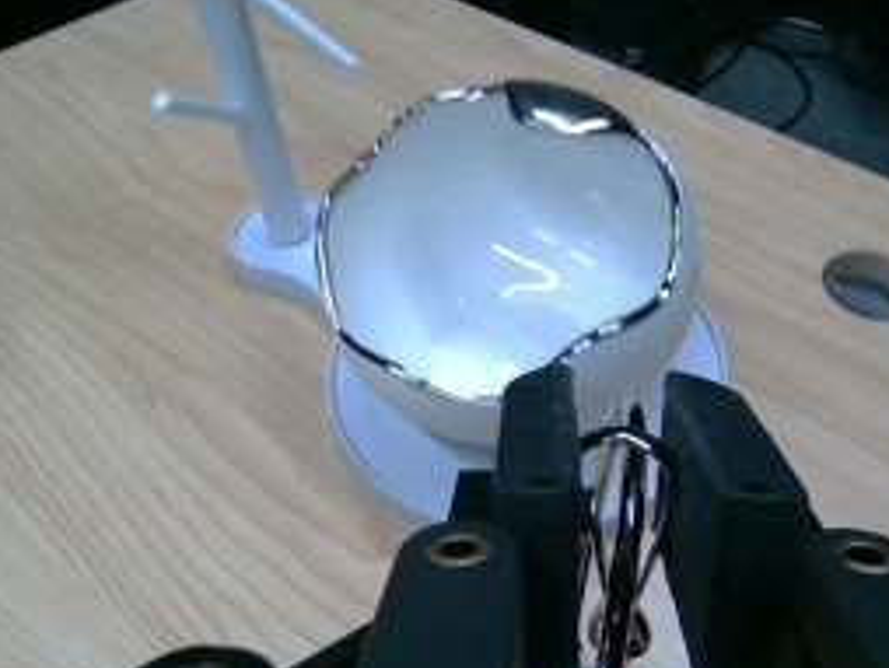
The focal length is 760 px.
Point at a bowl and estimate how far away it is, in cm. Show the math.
Position in the image: (509, 246)
Edge pixels: (323, 295), (695, 228)
Apparent size = √((695 − 323)² + (295 − 228)²) = 378 px
Physical size ≈ 12.9 cm
Depth = focal length × physical size / apparent size = 760 × 12.9 / 378 = 25.9 cm
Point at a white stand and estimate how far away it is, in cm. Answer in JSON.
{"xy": [271, 239], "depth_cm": 37.0}
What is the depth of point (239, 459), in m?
0.31
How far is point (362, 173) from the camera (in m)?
0.28
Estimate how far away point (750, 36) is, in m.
1.79
